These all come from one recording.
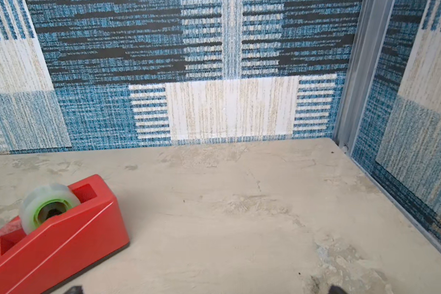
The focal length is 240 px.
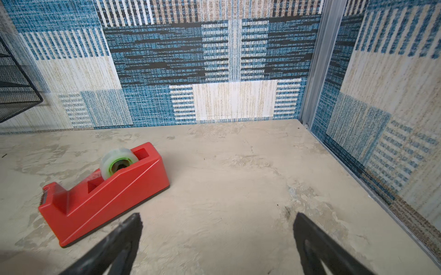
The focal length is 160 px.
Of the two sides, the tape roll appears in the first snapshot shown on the left.
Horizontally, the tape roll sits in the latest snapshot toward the left.
